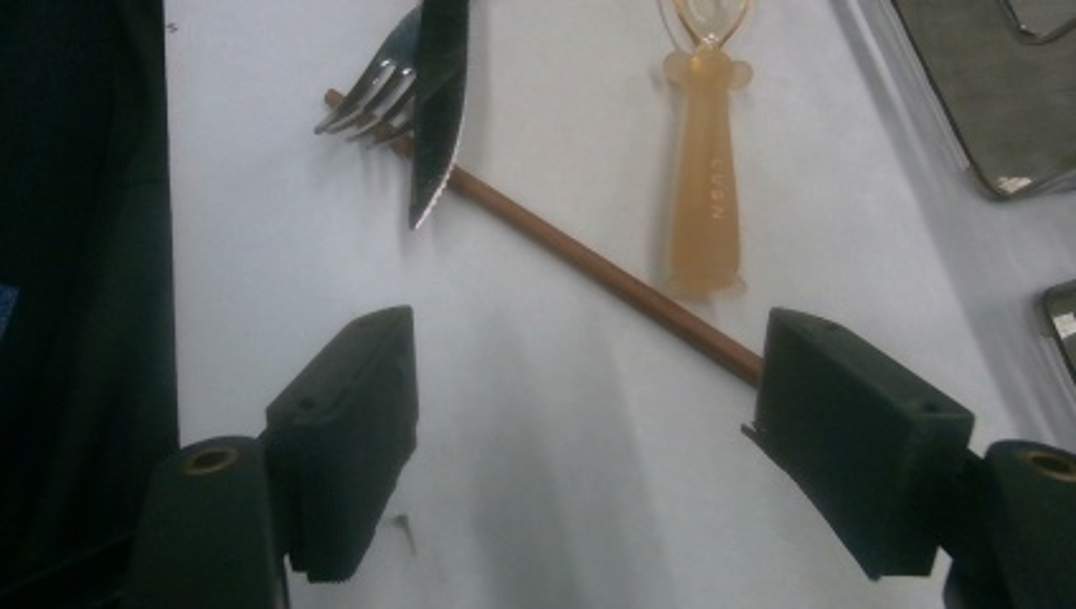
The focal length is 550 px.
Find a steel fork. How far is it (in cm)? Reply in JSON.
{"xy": [374, 107], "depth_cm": 15.4}
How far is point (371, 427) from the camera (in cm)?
7.6
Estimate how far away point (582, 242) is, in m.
0.155
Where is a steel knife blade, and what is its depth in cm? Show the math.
Location: (442, 79)
Opposite edges: (414, 112), (459, 115)
Apparent size = sqrt((459 - 414)**2 + (115 - 112)**2) = 45 px
True size ~ 1.2 cm
Distance from the camera = focal length * true size / apparent size = 550 * 1.2 / 45 = 14.7 cm
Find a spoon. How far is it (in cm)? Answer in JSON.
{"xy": [704, 69], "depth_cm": 16.7}
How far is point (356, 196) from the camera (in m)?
0.147
